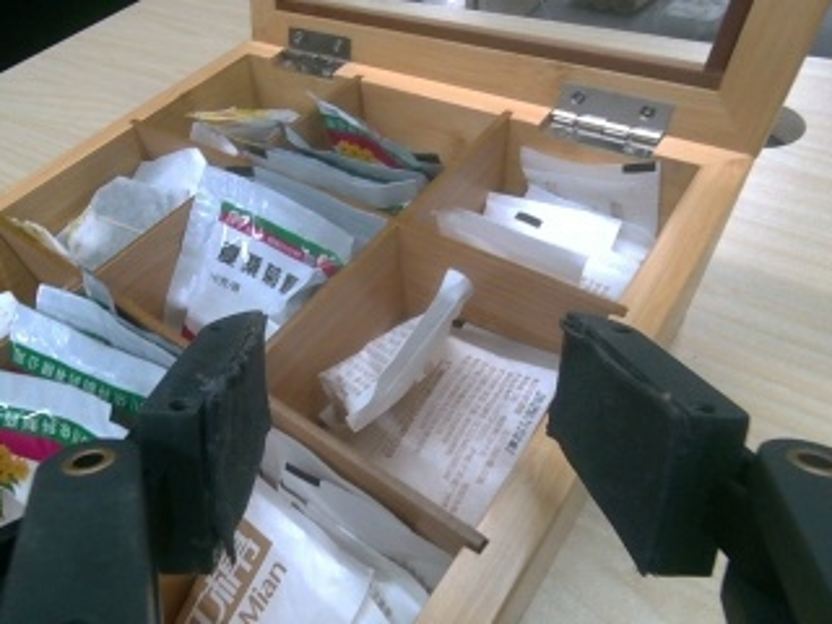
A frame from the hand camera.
Prompt: Toward the white packet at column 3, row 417: must the pale framed lid shift left or right in the frame?
Response: left

Prompt: Measured against the hinge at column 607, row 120, does the white packet sit left or right in the frame?
Response: left

Prompt: Would a finger opening of 0.008 m be too small for the hinge?
Response: Yep

Prompt: Down or up in the picture: which way must the white packet go to end up at the hinge?
Response: up

Prompt: As seen in the frame, should the white packet be carried up or down to reach the pale framed lid?
Response: up

